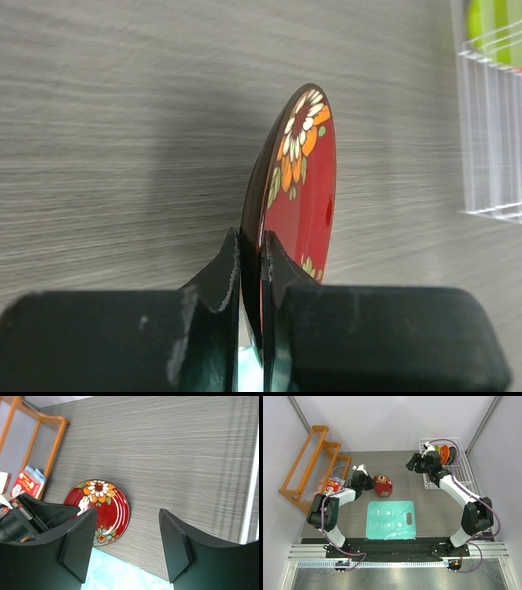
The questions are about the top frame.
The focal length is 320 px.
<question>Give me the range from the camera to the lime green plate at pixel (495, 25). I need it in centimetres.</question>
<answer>44 centimetres</answer>
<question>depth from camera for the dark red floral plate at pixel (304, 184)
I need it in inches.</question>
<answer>8 inches</answer>
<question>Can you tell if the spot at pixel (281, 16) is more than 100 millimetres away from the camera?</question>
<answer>yes</answer>
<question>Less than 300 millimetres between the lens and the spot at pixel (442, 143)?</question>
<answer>no</answer>
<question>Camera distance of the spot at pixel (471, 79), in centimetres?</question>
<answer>43 centimetres</answer>
